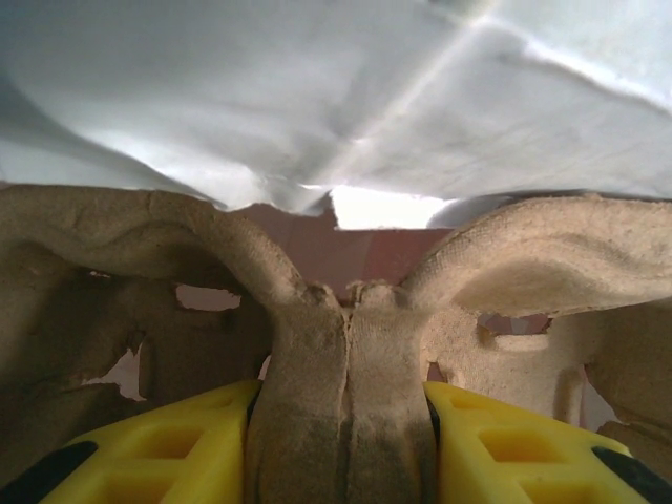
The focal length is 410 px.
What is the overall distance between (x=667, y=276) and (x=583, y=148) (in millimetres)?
37

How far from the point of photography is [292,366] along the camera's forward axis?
2.78 inches

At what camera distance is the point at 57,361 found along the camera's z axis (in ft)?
0.34

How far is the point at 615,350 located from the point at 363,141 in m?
0.11

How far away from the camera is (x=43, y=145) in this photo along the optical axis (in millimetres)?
62

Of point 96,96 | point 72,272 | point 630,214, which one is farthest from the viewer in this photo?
point 72,272

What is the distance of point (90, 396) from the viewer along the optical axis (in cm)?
10.7

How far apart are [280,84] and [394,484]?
0.207ft

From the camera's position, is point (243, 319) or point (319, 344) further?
point (243, 319)

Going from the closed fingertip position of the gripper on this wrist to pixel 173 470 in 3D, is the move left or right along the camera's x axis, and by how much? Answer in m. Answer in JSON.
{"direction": "left", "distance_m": 0.024}

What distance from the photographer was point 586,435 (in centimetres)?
6.5

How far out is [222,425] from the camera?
69 mm

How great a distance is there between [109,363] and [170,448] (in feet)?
0.18

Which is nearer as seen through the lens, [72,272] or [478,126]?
[478,126]

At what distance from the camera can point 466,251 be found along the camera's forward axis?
0.07 m

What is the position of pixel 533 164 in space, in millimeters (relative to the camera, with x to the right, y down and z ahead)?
(35, -15, 71)

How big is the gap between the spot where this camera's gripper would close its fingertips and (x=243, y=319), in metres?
0.03

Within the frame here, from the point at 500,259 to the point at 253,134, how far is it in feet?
0.16

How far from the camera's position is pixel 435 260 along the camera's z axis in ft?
0.24

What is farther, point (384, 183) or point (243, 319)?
point (243, 319)

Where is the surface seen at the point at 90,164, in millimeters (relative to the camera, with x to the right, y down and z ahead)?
(-39, -14, 65)

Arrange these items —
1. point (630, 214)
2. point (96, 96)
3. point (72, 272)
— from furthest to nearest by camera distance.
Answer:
point (72, 272), point (630, 214), point (96, 96)

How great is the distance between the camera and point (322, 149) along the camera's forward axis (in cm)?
6.4

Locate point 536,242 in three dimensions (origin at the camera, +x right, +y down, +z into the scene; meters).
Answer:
(0.038, -0.002, 0.077)

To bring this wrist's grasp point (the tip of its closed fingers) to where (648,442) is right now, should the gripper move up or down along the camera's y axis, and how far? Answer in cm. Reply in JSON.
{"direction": "down", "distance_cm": 1.9}

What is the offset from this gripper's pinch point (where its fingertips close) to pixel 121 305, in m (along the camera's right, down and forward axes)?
(-0.059, -0.020, 0.016)
